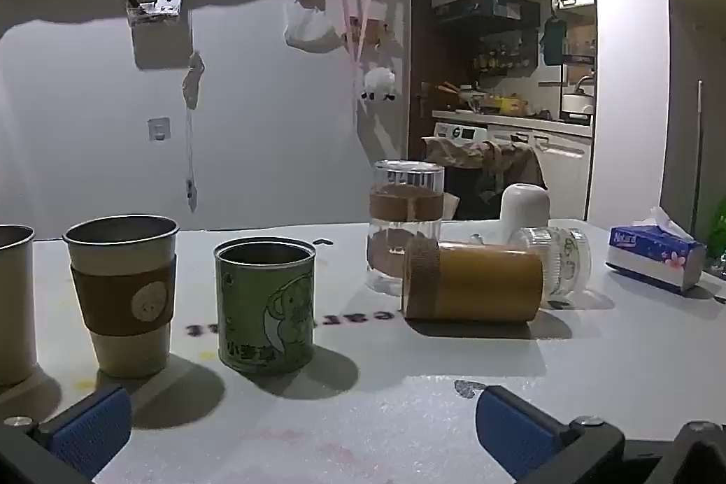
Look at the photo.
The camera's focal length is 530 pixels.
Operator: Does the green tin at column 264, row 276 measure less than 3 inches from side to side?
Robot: yes
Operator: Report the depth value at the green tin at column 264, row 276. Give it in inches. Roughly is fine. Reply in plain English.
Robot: Seen from the camera, the green tin at column 264, row 276 lies at a depth of 13 inches.
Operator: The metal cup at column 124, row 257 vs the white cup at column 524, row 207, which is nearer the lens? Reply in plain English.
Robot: Checking the metal cup at column 124, row 257 against the white cup at column 524, row 207, the one with less depth is the metal cup.
